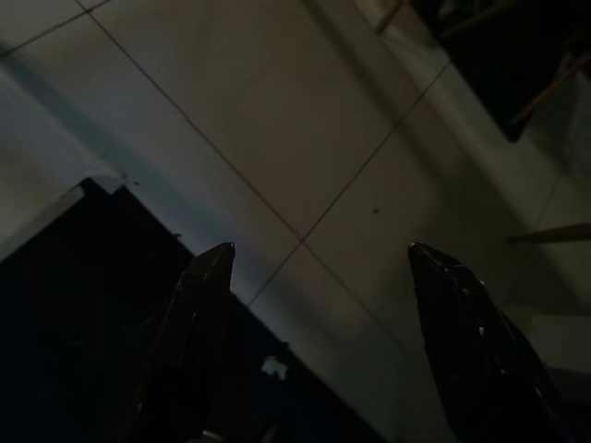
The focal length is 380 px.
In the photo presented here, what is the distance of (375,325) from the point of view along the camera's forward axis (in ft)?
2.78

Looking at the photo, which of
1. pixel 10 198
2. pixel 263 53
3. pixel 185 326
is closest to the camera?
pixel 185 326

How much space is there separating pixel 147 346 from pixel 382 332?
0.85m

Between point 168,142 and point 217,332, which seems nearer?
point 217,332

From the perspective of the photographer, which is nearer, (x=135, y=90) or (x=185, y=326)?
(x=185, y=326)

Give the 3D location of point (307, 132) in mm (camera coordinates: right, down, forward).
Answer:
(18, -195, 844)

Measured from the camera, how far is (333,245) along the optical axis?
32.51 inches

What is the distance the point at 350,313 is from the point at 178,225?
1.351 ft

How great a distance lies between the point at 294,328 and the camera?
749 millimetres

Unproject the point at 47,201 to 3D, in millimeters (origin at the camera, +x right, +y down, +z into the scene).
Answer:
(-389, -27, 572)

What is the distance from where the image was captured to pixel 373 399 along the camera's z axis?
2.689ft

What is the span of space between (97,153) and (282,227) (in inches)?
14.28

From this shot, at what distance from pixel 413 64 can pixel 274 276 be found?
735mm

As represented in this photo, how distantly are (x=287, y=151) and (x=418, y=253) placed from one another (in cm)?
72.8

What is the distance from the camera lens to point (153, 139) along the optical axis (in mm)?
665

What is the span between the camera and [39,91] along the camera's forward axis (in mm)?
586

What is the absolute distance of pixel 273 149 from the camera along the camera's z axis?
80.0 cm

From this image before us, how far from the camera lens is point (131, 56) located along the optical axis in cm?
67.4

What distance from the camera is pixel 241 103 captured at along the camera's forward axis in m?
0.79

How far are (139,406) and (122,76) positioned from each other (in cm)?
71.7

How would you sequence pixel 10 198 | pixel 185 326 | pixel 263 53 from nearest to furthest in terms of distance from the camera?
pixel 185 326 → pixel 10 198 → pixel 263 53

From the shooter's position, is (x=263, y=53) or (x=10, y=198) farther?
(x=263, y=53)

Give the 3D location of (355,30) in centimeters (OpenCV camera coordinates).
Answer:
(14.4, -48.5, 96.0)
